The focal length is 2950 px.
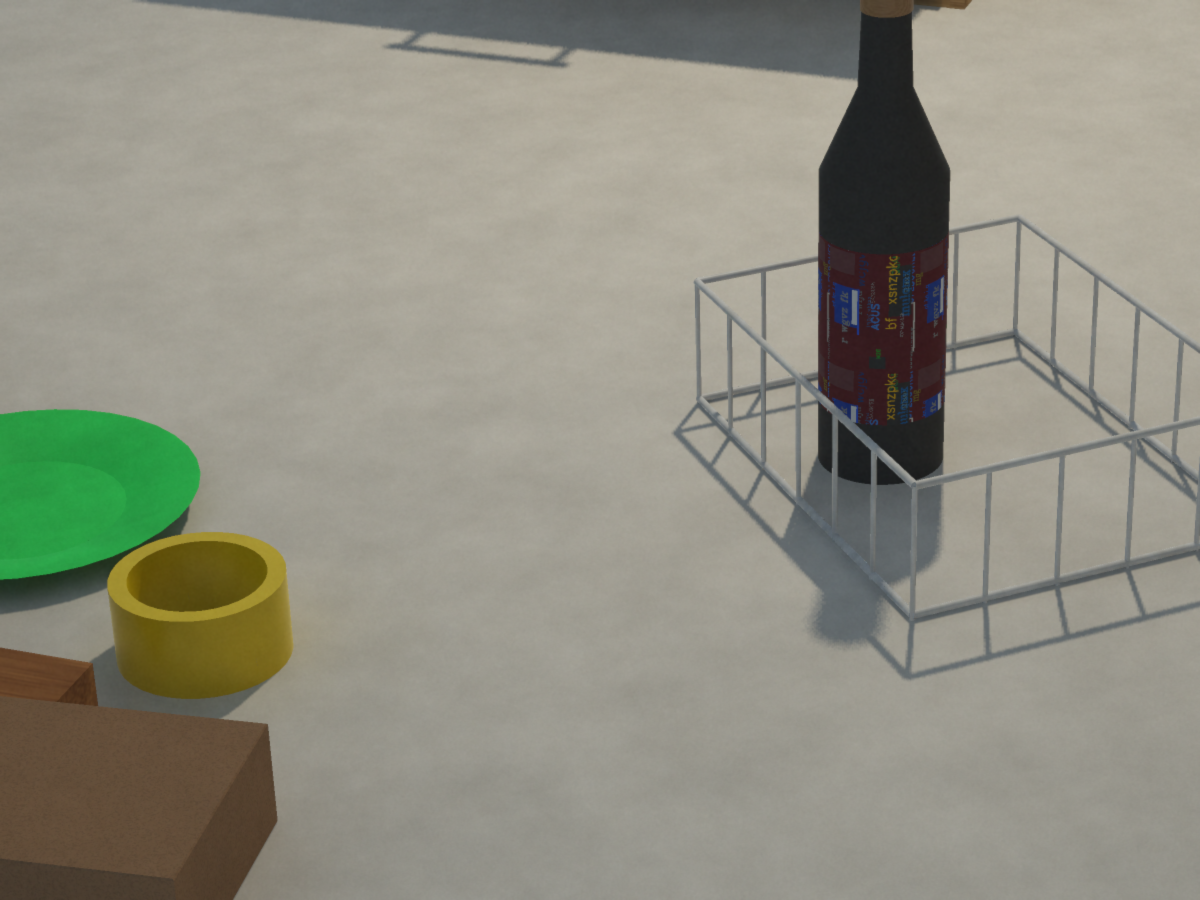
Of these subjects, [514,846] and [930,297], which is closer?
[514,846]

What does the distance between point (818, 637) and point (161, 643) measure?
1.161 ft

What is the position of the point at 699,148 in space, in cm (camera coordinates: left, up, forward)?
(-7.5, 22.9, 224.0)

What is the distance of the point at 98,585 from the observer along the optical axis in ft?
5.523

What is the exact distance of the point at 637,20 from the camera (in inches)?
98.37

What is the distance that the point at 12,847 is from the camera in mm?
1356

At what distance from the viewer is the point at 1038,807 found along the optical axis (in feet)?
4.790

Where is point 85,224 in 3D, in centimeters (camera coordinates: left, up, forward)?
(37.4, 16.4, 214.8)

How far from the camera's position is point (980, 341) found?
192.3 cm

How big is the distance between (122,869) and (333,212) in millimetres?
892

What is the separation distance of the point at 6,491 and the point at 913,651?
56.5 cm

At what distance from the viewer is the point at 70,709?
1459 millimetres

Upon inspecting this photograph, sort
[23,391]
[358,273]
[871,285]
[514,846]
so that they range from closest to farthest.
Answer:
[514,846] < [871,285] < [23,391] < [358,273]

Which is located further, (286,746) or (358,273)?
(358,273)

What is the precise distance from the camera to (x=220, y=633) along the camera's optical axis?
1.558 metres

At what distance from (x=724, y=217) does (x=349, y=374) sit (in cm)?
34.7

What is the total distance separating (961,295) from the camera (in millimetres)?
1992

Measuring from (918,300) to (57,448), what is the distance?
537mm

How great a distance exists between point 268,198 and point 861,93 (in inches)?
25.17

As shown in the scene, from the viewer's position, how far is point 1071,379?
6.130 ft

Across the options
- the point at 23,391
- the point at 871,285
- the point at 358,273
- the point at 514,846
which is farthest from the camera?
the point at 358,273

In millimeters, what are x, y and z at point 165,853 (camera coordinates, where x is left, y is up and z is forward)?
(198, -184, 1348)
